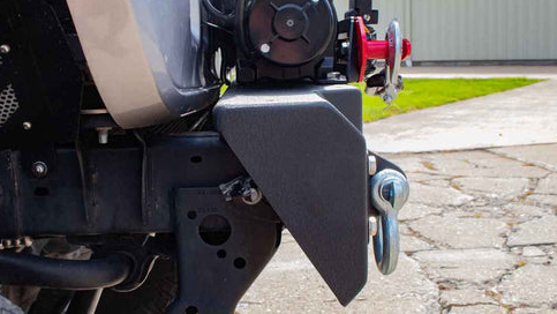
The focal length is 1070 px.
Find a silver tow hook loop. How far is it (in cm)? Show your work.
Location: (388, 219)
Edge pixels: (385, 274), (390, 169)
Span in the image = sqrt((390 - 385)^2 + (274 - 169)^2) = 105 px
Physical span ≈ 13.5 cm
Depth = focal length * physical span / span in the image = 1070 * 13.5 / 105 = 137.6 cm
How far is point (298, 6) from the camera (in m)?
1.568
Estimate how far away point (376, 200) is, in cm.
136.3
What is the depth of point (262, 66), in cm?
159.5
